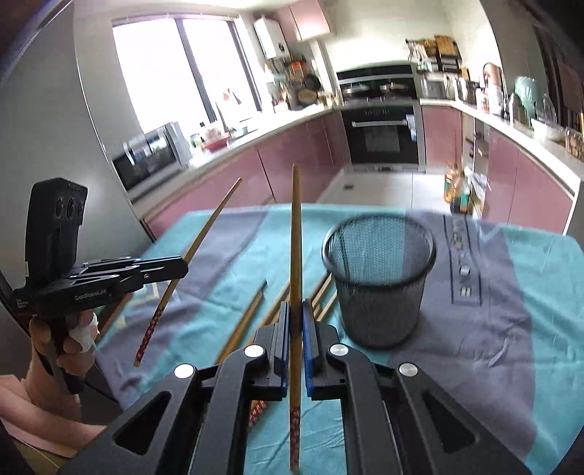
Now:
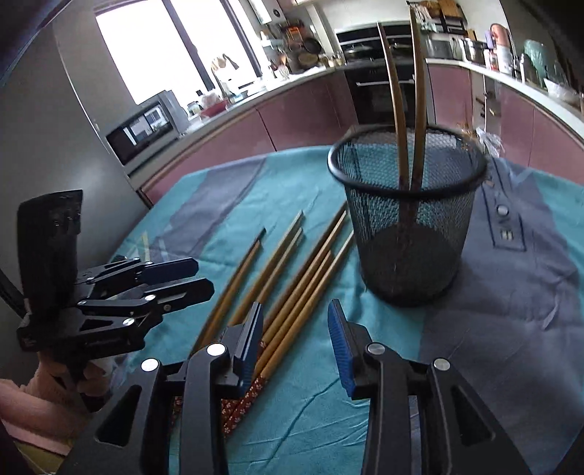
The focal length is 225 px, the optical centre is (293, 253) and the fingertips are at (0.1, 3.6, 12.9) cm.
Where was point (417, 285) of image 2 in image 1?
[384, 334]
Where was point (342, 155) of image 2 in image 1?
[333, 244]
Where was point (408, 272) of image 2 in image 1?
[377, 325]
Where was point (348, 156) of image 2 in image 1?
[337, 244]
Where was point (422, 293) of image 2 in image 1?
[388, 339]
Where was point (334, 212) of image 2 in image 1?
[323, 272]
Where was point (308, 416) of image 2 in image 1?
[300, 426]
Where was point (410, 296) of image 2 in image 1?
[378, 342]
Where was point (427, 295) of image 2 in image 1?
[391, 342]
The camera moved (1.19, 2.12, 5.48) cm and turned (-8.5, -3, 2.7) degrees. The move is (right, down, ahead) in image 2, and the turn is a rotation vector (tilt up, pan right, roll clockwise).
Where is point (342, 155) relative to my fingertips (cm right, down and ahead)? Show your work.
Same point in image 1: (333, 244)
Lens distortion: too large to triangulate
Depth by eye: about 12.4 cm
Right of the camera: about 3.0 cm
Down from the camera: about -5.9 cm
Offset = (right, down, depth) - fingertips = (3.0, -5.9, 12.4) - (0.1, 3.6, 12.9) = (2.9, -9.5, -0.5) cm
Between the fingers? no
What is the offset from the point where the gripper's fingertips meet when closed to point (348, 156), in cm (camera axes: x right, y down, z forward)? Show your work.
Same point in image 1: (337, 244)
Lens distortion: too large to triangulate
Depth by eye: about 12.8 cm
Right of the camera: about 3.4 cm
Down from the camera: about -6.0 cm
Offset = (right, down, depth) - fingertips = (3.4, -6.0, 12.8) - (0.1, 3.6, 12.9) = (3.3, -9.6, -0.1) cm
Between the fingers? no
